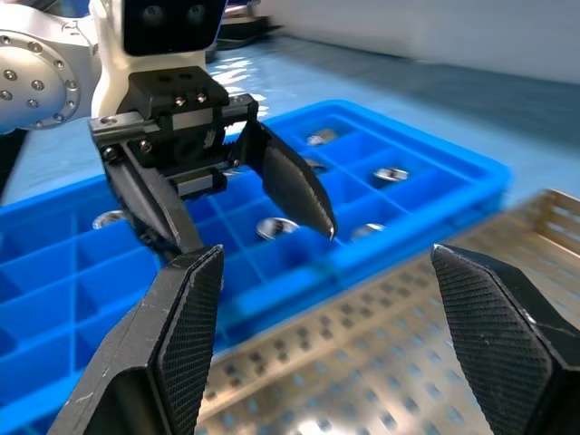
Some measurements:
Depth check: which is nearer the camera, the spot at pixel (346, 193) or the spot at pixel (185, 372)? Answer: The spot at pixel (185, 372).
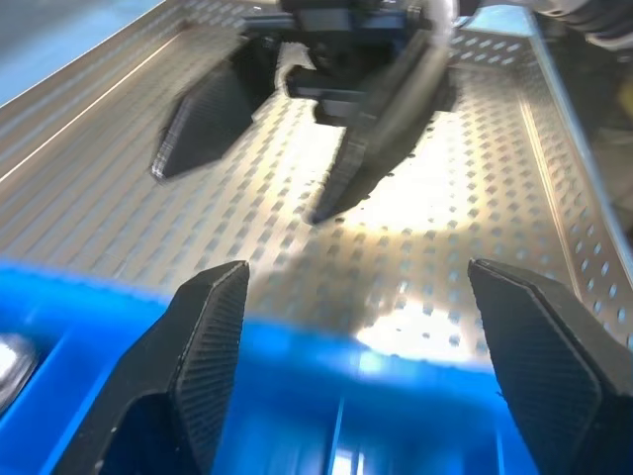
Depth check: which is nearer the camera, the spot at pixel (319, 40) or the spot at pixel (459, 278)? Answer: The spot at pixel (319, 40).
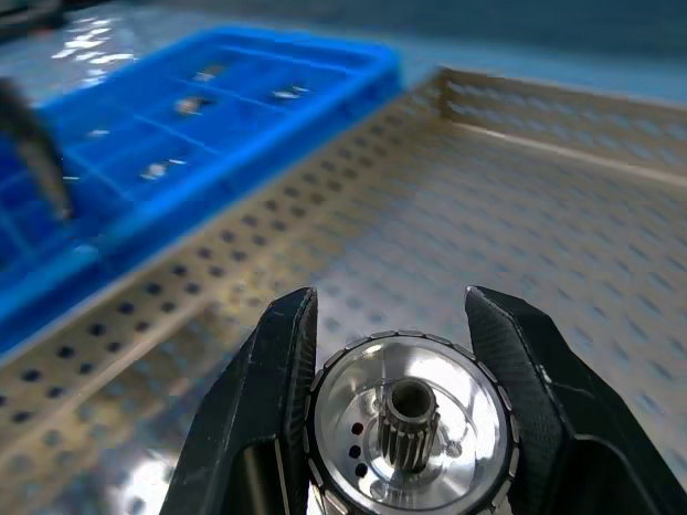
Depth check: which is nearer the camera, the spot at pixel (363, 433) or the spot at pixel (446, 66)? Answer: The spot at pixel (363, 433).
